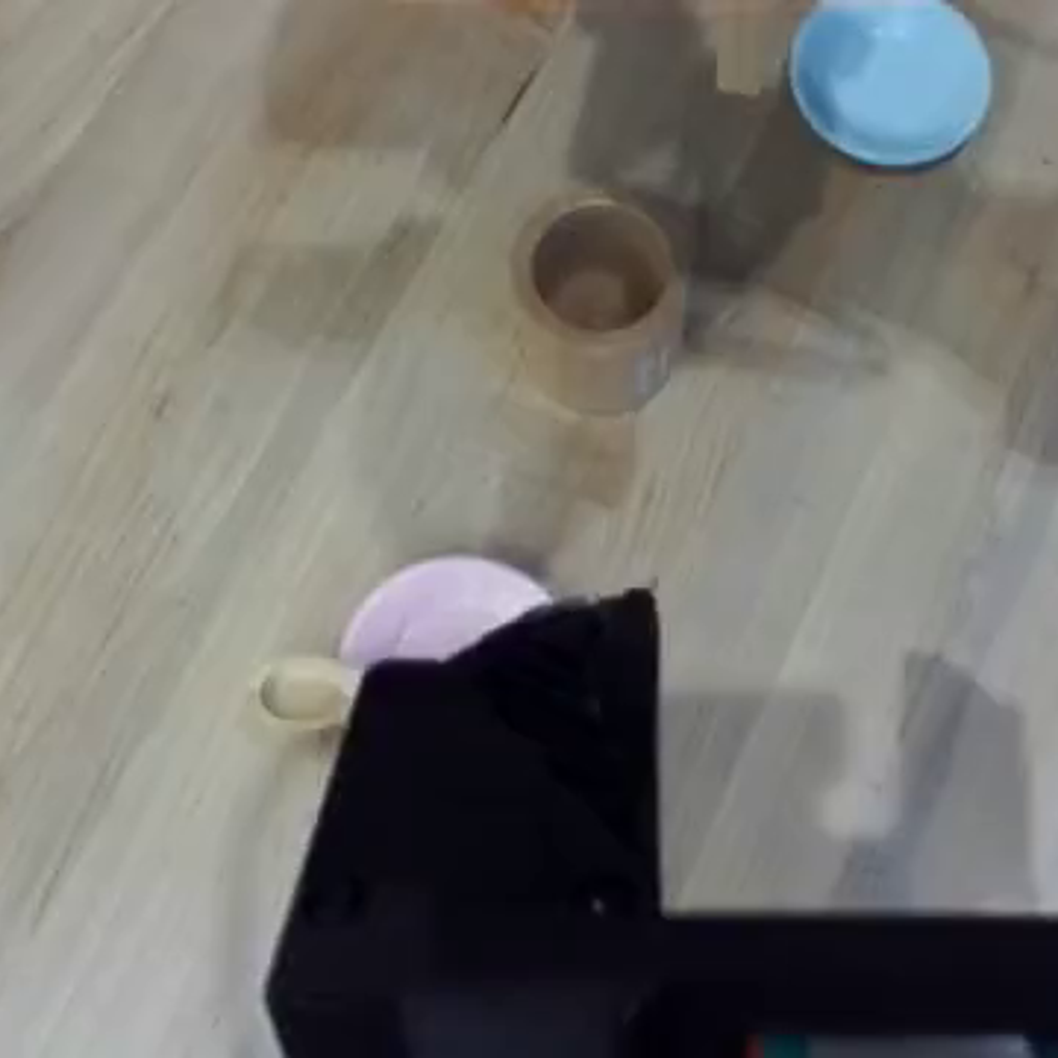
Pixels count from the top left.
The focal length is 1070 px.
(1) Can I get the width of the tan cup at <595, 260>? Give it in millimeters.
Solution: It's about 51 mm across.
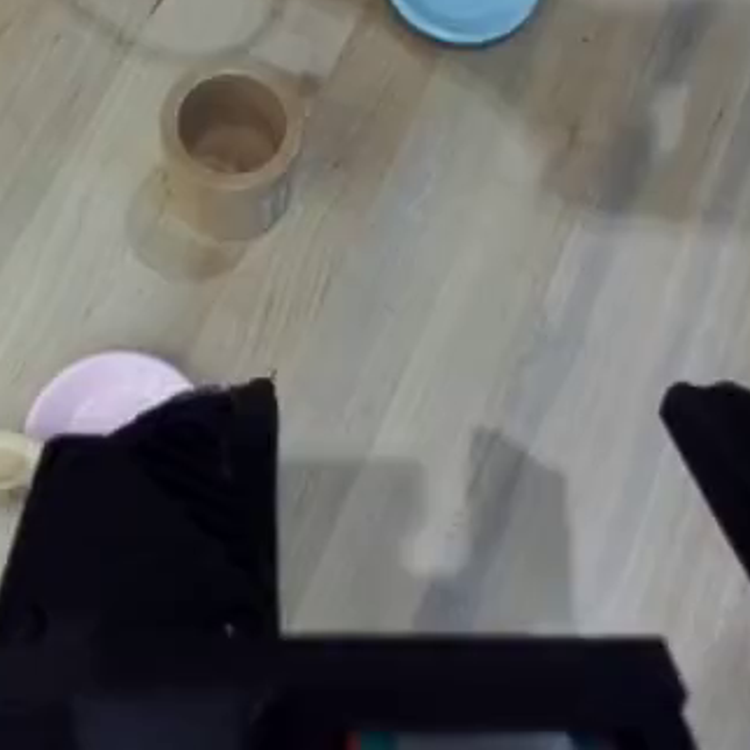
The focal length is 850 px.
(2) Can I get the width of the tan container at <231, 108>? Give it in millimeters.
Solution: It's about 53 mm across.
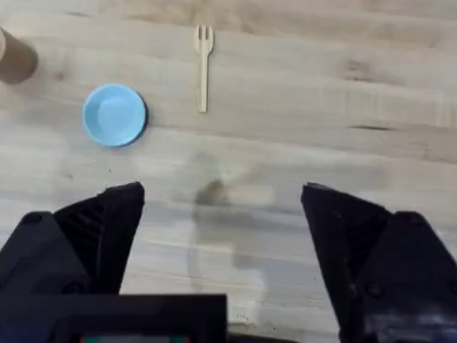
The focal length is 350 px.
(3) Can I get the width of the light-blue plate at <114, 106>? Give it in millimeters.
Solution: It's about 79 mm across.
